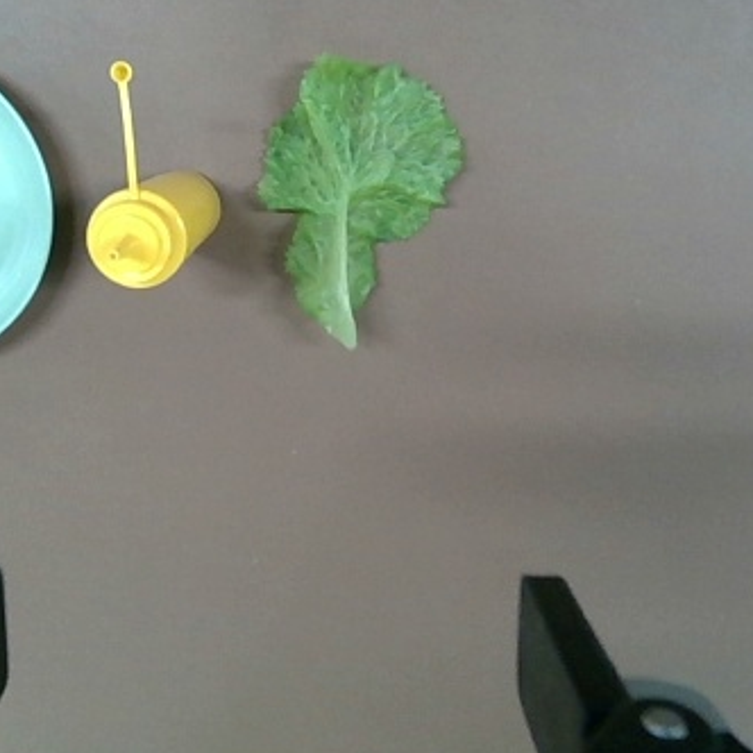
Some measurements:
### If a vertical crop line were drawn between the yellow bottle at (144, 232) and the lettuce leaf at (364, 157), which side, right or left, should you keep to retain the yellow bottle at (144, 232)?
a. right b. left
b.

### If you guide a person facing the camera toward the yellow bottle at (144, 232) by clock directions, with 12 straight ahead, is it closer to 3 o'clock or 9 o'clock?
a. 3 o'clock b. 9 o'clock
a.

